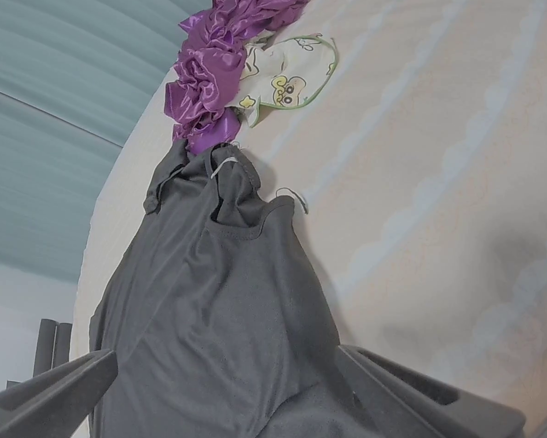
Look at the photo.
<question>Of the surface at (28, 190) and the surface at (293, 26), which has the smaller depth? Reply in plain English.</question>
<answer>Of the two, the surface at (28, 190) and the surface at (293, 26), the one nearest the camera is the surface at (293, 26).</answer>
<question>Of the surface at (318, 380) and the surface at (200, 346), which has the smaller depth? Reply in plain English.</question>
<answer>Of the two, the surface at (318, 380) and the surface at (200, 346), the one nearest the camera is the surface at (318, 380).</answer>
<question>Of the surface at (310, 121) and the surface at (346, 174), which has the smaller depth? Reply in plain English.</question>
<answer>Of the two, the surface at (310, 121) and the surface at (346, 174), the one nearest the camera is the surface at (346, 174).</answer>
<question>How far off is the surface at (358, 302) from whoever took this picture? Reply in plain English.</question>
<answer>The camera's distance to the surface at (358, 302) comes out to 145 millimeters.</answer>
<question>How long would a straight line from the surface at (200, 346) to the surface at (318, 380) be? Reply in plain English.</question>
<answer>A straight line from the surface at (200, 346) to the surface at (318, 380) would be 127 millimeters long.</answer>
